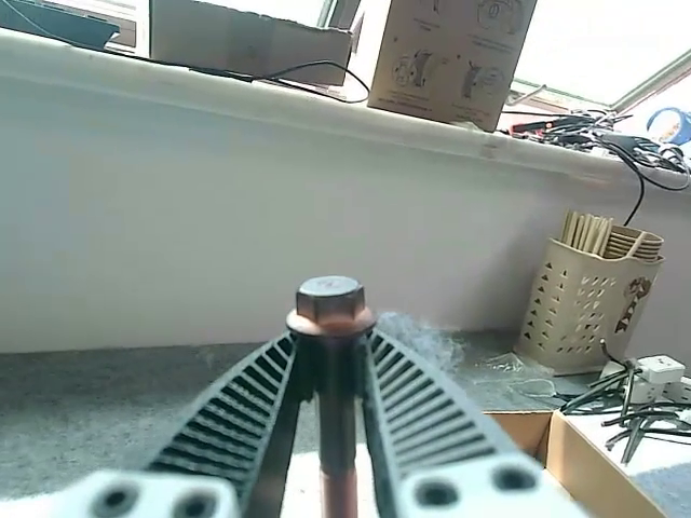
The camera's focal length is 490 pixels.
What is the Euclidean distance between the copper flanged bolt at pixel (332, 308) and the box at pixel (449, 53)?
Somewhere around 0.520 metres.
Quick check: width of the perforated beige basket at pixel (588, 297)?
About 0.145 metres.
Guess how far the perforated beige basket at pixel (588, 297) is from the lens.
Its depth is about 0.591 metres.
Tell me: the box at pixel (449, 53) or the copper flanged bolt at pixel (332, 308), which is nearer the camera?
Going with the copper flanged bolt.
